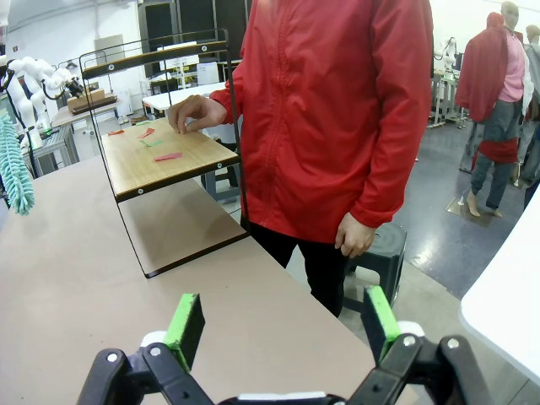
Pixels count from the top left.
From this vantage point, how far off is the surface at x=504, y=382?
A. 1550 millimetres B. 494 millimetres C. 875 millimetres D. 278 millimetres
C.
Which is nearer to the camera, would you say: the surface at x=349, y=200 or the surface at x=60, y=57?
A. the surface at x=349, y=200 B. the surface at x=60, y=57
A.
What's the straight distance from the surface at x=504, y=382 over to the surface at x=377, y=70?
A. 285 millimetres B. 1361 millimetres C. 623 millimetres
B.
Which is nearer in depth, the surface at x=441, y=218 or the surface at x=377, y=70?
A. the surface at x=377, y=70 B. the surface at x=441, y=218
A.
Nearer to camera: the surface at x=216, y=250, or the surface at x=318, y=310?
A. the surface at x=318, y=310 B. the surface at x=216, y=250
A.
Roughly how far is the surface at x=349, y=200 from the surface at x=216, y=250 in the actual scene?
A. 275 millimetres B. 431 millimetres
A.
